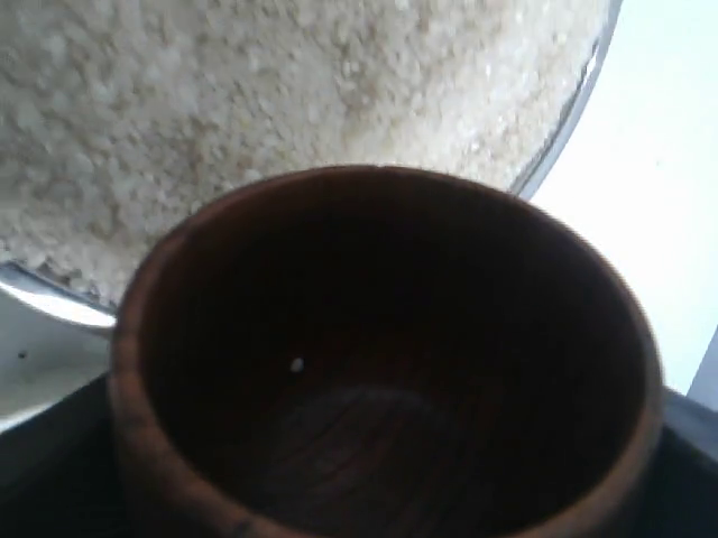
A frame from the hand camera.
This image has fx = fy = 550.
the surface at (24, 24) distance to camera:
10 cm.
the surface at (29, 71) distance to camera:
11 cm.
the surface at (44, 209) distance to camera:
12 cm.
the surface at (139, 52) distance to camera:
12 cm.
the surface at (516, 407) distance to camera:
11 cm.
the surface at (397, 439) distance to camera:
12 cm.
